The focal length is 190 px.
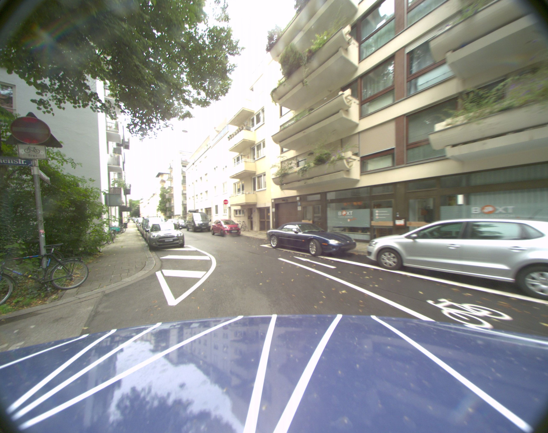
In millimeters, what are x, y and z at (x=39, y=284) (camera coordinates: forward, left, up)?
(3985, 4871, -1362)

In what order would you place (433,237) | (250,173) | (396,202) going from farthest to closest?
1. (250,173)
2. (396,202)
3. (433,237)

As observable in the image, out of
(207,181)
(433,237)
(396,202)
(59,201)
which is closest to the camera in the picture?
(433,237)

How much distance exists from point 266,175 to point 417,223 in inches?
440

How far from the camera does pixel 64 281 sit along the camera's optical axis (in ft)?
14.1

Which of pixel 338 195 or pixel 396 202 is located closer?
pixel 396 202

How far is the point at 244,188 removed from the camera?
68.3ft

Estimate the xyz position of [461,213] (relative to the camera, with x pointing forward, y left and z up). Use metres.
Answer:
(6.70, -6.47, 0.19)

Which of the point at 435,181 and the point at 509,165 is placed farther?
the point at 435,181

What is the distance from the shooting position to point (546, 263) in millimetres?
3263

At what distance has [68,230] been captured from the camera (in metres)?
7.04

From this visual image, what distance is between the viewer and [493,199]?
6156mm

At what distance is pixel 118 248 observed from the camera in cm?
1076

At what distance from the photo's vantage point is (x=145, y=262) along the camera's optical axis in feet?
23.9

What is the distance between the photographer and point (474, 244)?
4.03 metres

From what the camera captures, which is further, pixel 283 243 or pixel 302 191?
pixel 302 191

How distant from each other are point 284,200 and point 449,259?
36.2 ft

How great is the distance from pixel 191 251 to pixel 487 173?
39.3 ft

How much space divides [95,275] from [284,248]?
21.4 ft

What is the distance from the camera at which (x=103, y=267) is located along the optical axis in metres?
6.56

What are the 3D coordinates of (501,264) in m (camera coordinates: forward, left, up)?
(3.64, -4.28, -0.86)

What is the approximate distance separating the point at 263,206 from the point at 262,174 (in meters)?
2.81

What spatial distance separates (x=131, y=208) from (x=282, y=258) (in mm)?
32542
